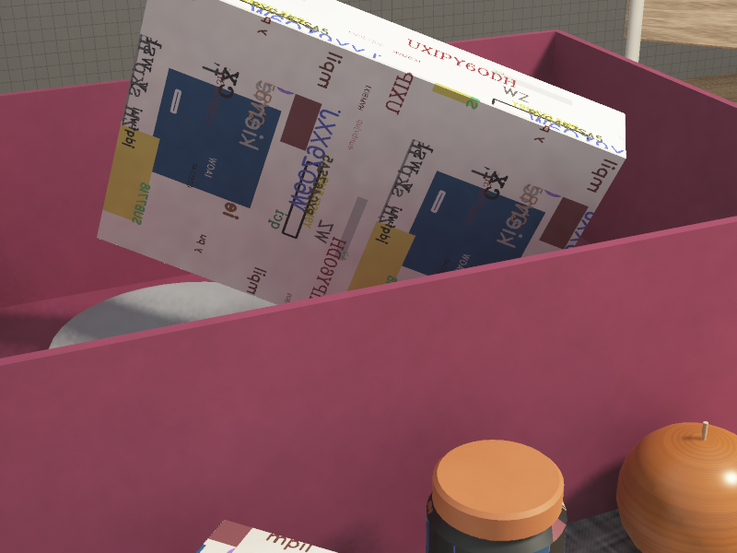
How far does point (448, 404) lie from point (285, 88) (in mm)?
211

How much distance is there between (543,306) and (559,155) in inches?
4.71

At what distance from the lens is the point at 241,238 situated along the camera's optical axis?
2.312ft

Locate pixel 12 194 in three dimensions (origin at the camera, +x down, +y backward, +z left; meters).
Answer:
(-0.061, -0.821, 0.267)

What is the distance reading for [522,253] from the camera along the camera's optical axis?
0.674m

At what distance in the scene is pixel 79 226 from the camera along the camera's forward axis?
33.50 inches

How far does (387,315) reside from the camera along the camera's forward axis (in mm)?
512

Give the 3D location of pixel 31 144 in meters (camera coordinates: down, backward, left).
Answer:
(-0.098, -0.811, 0.249)

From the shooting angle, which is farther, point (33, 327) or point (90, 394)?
point (33, 327)

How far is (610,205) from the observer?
2.988 feet

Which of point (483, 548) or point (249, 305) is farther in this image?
point (249, 305)

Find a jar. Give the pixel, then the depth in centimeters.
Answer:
(496, 500), 47.9 centimeters

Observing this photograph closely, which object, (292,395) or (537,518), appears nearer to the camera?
(537,518)

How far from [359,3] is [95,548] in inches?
133.76

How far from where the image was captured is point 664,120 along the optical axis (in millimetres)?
821

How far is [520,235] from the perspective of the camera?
665mm

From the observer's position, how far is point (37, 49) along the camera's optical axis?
3.430 m

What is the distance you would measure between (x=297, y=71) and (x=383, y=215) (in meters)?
0.106
